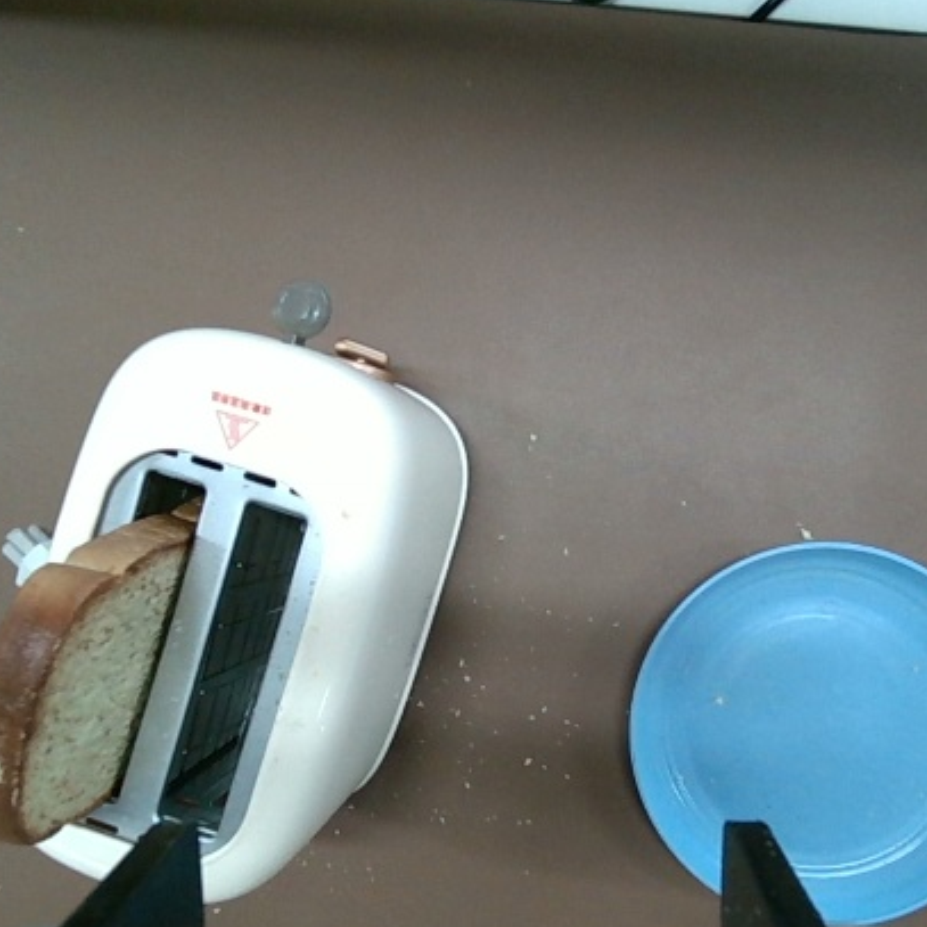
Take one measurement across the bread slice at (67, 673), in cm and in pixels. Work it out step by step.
Physical size ~ 10.3 cm
Endpoints: (15, 840), (112, 532)
Size in pixels = sqrt((112 - 15)**2 + (840 - 532)**2) = 323 px
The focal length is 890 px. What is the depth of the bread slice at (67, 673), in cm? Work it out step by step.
Depth = focal length * physical size / size in pixels = 890 * 10.3 / 323 = 28.4 cm
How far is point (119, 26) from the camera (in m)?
0.50
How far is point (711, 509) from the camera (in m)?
0.48
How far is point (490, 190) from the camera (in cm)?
48.3
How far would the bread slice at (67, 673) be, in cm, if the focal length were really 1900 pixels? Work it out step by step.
Depth = focal length * physical size / size in pixels = 1900 * 10.3 / 323 = 60.6 cm
